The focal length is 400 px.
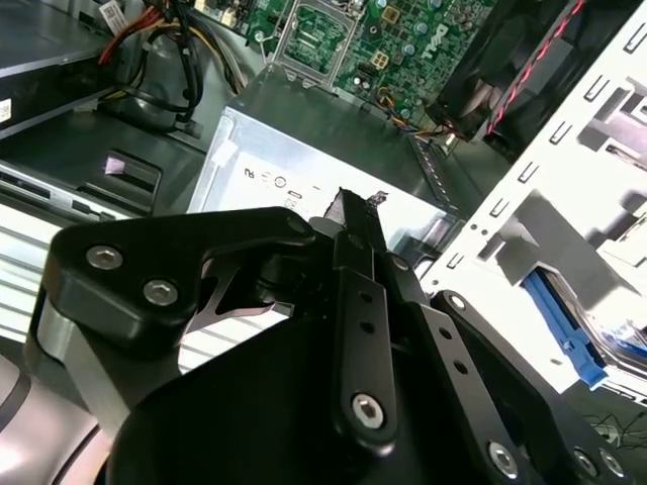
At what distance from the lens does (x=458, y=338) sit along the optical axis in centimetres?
9.3

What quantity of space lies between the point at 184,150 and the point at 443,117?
8.93 inches

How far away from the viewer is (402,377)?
8.5 centimetres

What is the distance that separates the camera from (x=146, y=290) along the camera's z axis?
7.2 centimetres

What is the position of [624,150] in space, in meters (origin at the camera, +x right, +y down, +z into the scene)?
(0.251, -0.075, 0.329)

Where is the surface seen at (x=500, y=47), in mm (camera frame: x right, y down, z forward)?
(98, -105, 217)

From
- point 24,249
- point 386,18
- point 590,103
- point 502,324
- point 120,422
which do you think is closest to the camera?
point 120,422

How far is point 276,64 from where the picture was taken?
295mm

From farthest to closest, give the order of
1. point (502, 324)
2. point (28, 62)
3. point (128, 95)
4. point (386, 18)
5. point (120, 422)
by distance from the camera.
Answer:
point (502, 324) > point (128, 95) > point (386, 18) > point (28, 62) > point (120, 422)

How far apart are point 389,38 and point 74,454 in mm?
464

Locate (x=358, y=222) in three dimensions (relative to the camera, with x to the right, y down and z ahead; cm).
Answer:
(1.2, -0.6, 13.8)

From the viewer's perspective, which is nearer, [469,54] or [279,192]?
[279,192]

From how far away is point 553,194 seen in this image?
0.38 m

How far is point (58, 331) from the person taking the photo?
76 mm

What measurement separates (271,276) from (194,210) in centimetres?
13.5

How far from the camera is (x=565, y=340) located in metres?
0.32

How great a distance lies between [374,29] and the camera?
297mm

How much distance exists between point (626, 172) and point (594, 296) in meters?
0.16

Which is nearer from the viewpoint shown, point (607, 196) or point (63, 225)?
point (63, 225)

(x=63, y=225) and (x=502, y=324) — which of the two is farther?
(x=502, y=324)

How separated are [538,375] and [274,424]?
0.07 metres

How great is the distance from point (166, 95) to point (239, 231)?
29.0cm

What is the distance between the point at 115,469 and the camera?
5.0 cm
